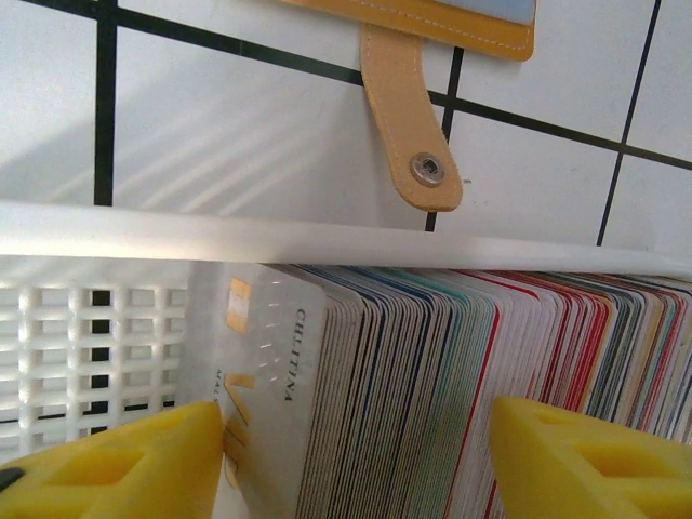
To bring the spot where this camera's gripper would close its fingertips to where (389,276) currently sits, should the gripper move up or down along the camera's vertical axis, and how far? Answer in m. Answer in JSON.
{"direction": "up", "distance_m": 0.032}

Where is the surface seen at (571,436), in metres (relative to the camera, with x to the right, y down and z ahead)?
(0.038, 0.029, 0.070)

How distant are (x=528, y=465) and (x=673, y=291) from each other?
97 millimetres

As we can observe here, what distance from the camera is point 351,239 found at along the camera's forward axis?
8.9cm

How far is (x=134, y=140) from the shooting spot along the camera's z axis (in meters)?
0.102

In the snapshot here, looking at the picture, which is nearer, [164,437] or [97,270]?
[164,437]

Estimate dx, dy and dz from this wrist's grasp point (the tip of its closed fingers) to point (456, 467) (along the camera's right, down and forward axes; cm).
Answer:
(2.3, 1.1, 0.2)

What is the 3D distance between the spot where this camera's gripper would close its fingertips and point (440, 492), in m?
0.025

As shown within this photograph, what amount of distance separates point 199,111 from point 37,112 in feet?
0.113

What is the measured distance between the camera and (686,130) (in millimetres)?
207

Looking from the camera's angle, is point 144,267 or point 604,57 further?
point 604,57

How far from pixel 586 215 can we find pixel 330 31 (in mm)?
137

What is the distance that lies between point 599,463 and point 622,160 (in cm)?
16.5

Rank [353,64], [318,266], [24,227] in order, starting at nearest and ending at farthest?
1. [24,227]
2. [318,266]
3. [353,64]

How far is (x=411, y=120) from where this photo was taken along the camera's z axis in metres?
0.119

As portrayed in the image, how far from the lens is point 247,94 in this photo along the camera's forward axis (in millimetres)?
112

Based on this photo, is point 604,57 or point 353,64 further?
point 604,57

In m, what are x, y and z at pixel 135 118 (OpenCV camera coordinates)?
(-0.050, -0.035, 0.102)

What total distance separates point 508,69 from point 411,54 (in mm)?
43

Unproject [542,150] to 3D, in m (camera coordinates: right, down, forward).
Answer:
(0.077, -0.044, 0.165)

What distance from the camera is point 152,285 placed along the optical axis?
0.109m

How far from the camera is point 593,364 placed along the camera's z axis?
11.2cm

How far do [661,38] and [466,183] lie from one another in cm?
11.9

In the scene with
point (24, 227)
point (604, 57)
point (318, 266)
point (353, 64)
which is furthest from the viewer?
point (604, 57)

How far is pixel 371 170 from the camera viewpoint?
0.133 m

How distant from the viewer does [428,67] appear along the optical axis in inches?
5.28

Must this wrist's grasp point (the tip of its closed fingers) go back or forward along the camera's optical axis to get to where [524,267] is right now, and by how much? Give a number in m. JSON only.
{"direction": "forward", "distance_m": 0.023}
